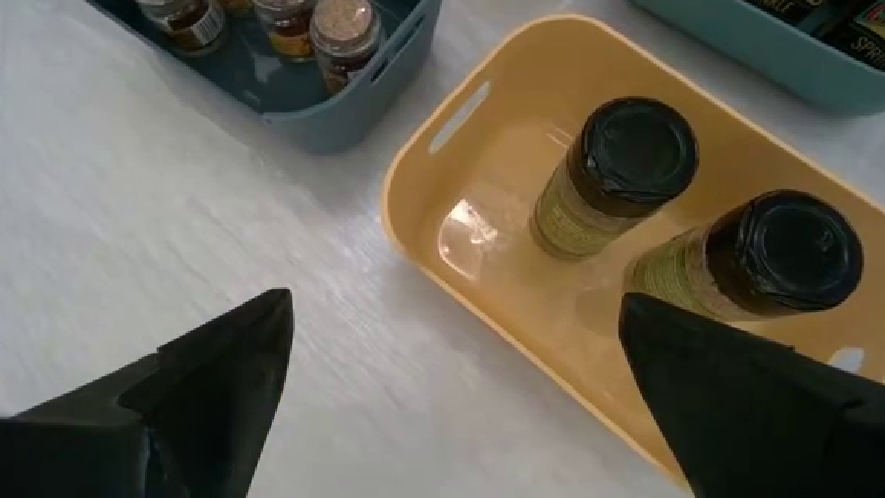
fingertip advance needed to reach the yellow bin located at column 422, row 208: 15cm
